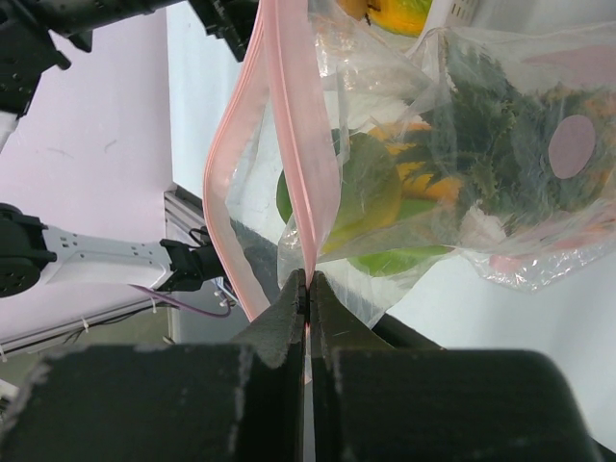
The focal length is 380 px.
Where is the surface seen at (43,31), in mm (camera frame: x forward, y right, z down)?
(269, -194, -146)

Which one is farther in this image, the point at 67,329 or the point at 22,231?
the point at 67,329

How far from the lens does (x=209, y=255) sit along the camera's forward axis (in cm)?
70.0

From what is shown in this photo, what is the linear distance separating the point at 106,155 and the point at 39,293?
34.0cm

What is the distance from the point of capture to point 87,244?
0.498 meters

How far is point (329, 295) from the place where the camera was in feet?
0.374

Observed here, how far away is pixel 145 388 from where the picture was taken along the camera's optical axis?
1.27 inches

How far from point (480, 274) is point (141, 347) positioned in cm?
35.7

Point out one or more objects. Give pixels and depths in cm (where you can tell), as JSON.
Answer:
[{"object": "pineapple", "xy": [481, 144], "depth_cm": 21.0}, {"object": "pink zipper strip", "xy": [294, 115]}]

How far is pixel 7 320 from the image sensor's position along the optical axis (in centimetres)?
80.3

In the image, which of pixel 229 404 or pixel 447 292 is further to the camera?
pixel 447 292

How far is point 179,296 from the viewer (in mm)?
995

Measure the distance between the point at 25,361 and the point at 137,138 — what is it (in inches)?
22.26

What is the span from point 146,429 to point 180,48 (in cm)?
83.8

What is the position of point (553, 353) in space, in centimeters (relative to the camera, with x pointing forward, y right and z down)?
(32.8, 21.3, 10.6)

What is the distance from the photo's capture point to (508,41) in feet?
0.952

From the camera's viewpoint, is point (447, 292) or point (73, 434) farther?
point (447, 292)

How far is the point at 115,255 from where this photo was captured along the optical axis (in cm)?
52.9
